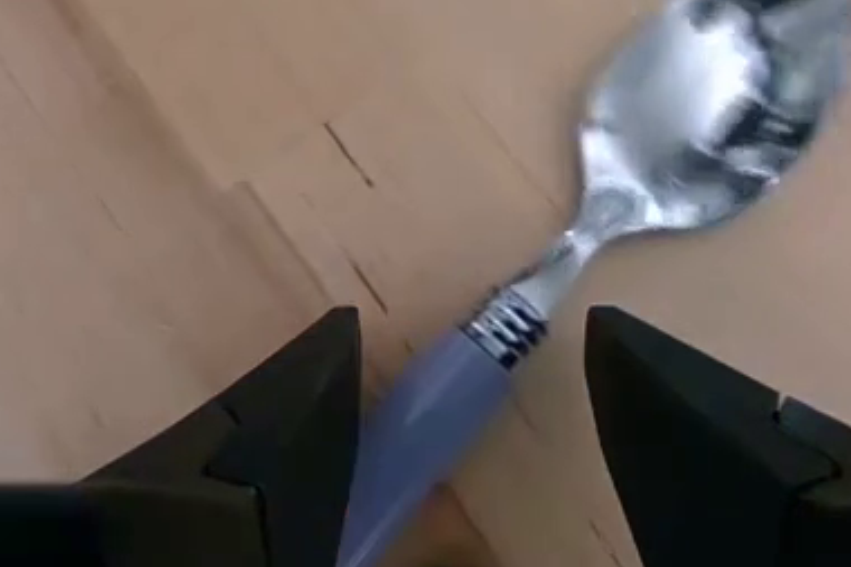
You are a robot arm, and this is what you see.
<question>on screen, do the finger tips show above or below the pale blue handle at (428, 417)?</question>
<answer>Above</answer>
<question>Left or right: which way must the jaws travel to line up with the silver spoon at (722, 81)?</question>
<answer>Right</answer>
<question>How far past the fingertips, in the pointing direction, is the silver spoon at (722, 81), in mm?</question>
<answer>Approximately 26 mm</answer>
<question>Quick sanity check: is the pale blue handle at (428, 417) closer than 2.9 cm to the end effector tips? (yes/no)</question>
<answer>Yes</answer>
